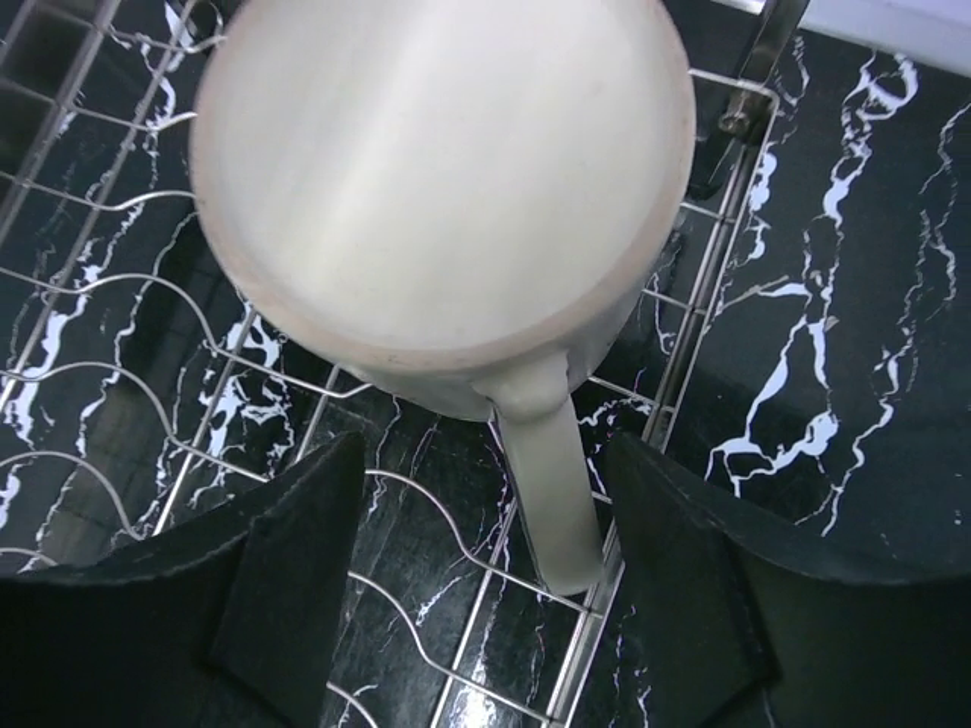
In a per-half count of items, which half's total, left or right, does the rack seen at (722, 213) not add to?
left
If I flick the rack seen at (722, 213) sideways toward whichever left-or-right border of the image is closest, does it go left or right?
right
